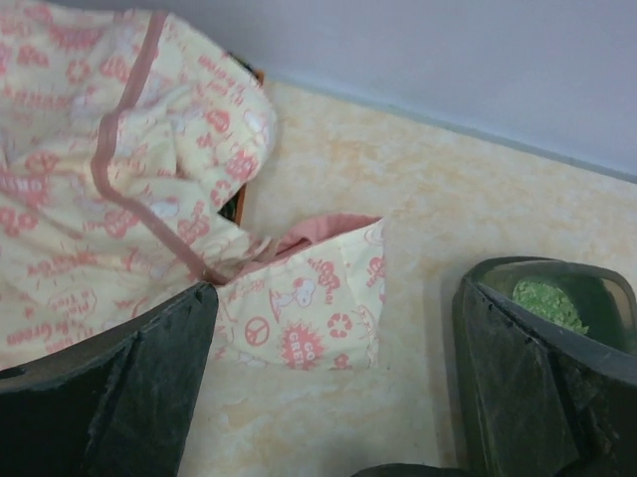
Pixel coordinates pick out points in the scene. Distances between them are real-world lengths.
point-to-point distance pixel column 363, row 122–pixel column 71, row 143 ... 40.5 cm.
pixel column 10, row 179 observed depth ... 37.4 cm.
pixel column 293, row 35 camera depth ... 60.3 cm.
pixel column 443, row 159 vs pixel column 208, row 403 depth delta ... 21.3 cm.
